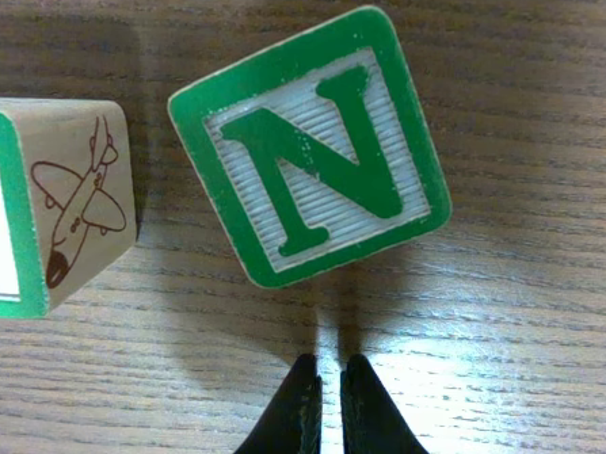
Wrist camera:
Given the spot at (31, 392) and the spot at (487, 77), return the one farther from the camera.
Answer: The spot at (31, 392)
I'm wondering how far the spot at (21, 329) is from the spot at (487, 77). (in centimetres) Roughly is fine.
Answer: 12 centimetres
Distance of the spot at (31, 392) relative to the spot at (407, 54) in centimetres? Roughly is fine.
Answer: 12 centimetres
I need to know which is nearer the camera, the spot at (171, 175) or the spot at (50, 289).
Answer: The spot at (50, 289)
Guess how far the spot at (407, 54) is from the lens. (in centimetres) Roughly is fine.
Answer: 8 centimetres
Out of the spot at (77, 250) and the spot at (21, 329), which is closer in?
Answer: The spot at (77, 250)
